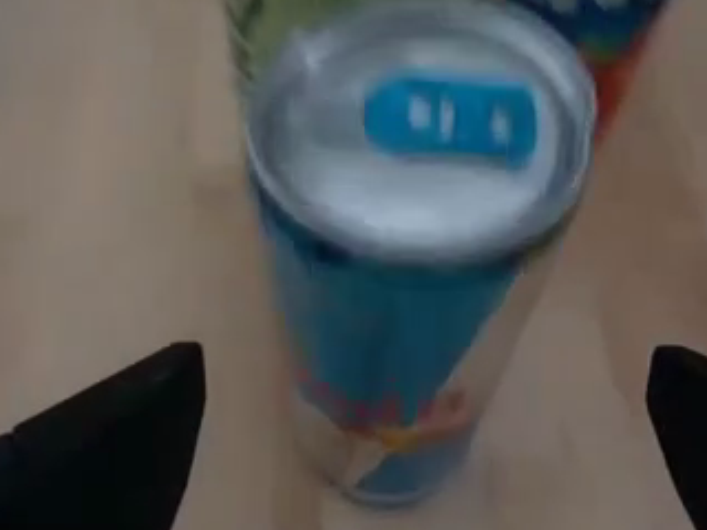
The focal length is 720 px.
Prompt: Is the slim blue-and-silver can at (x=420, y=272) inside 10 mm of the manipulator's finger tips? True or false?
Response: False

